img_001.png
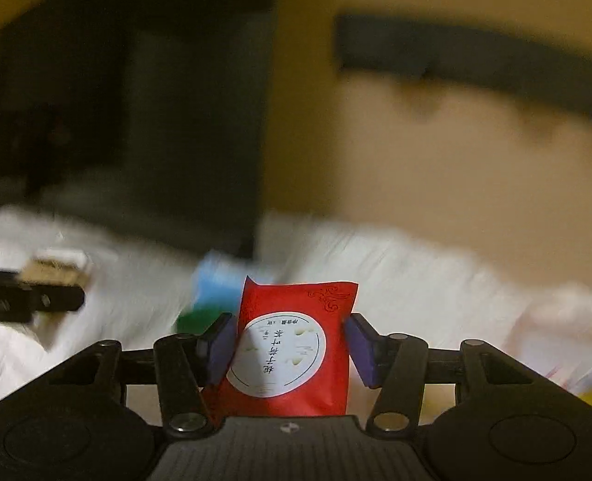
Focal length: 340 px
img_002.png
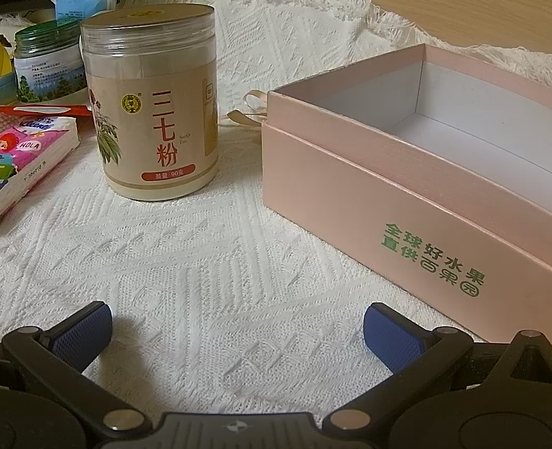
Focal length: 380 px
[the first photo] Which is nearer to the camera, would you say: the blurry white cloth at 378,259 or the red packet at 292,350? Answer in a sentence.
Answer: Of the blurry white cloth at 378,259 and the red packet at 292,350, nearest the camera position is the red packet.
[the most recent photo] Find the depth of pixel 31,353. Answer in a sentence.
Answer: From the lens, pixel 31,353 is about 7.0 cm away.
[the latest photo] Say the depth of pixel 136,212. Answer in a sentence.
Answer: The depth of pixel 136,212 is 20.9 cm.
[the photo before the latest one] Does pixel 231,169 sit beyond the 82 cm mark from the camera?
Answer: No
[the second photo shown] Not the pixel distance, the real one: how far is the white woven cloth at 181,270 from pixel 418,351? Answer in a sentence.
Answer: The actual distance between the white woven cloth at 181,270 and pixel 418,351 is close to 11.6 cm.
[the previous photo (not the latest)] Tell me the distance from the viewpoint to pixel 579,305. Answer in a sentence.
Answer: Pixel 579,305 sits 33.9 cm from the camera.
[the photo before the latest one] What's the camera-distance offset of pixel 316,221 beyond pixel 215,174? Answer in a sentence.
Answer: The range offset of pixel 316,221 beyond pixel 215,174 is 8.6 cm.
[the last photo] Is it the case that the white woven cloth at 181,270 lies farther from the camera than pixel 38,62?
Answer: No
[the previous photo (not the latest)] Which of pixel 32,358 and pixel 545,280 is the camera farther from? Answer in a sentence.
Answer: Between pixel 32,358 and pixel 545,280, the more distant from the lens is pixel 545,280.
